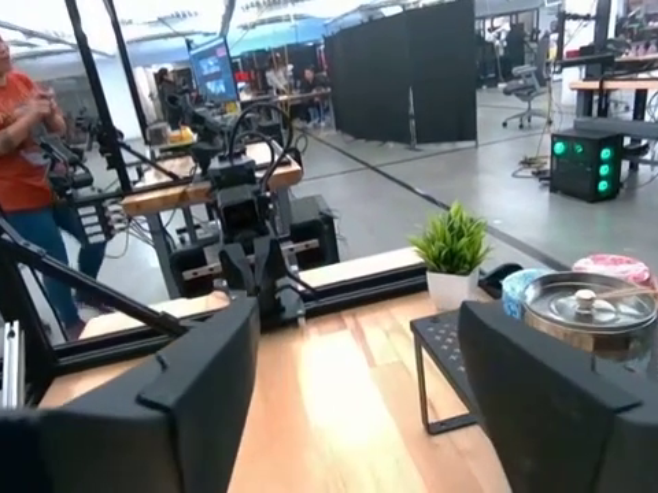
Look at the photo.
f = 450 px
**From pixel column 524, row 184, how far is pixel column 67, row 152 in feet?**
11.6 ft

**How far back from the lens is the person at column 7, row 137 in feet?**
5.4 ft

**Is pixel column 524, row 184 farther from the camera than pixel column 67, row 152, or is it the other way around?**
pixel column 524, row 184

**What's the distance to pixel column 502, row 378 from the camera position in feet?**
0.3 ft

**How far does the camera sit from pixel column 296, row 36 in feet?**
15.7 ft

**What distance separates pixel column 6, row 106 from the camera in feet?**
5.6 ft

